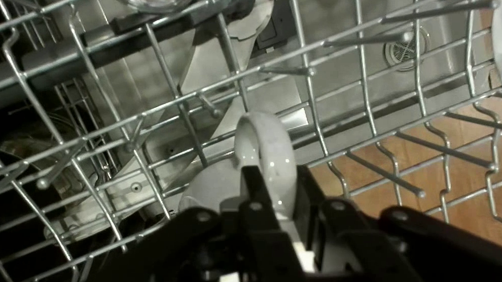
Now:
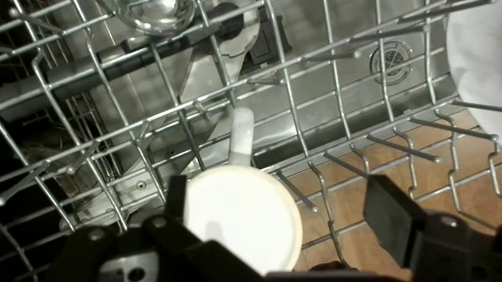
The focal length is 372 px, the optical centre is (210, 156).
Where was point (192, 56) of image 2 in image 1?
[195, 39]
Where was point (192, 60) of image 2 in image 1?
[195, 43]
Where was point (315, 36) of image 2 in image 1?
[325, 20]
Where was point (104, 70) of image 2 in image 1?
[89, 55]
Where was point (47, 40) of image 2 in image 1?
[22, 19]
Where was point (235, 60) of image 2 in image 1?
[244, 44]
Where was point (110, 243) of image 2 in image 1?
on the gripper
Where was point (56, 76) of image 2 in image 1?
[33, 62]
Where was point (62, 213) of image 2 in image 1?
[45, 221]
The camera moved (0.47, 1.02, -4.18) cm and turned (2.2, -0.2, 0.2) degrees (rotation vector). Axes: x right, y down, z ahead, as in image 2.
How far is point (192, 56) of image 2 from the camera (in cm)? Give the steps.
Match in image 1: (195, 39)
Lens distortion: small
Without the rotation = (195, 39) rotated by (-2.2, 0.2, -0.2) degrees = (196, 55)
Disparity in x = 196 - 192 = 4 px, too small to triangulate
Depth ≈ 32.0 cm
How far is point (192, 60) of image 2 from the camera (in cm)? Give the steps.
Match in image 1: (195, 43)
Lens distortion: small
Without the rotation = (195, 43) rotated by (-2.2, 0.2, -0.2) degrees = (196, 58)
Disparity in x = 196 - 192 = 4 px, too small to triangulate
Depth ≈ 32.0 cm
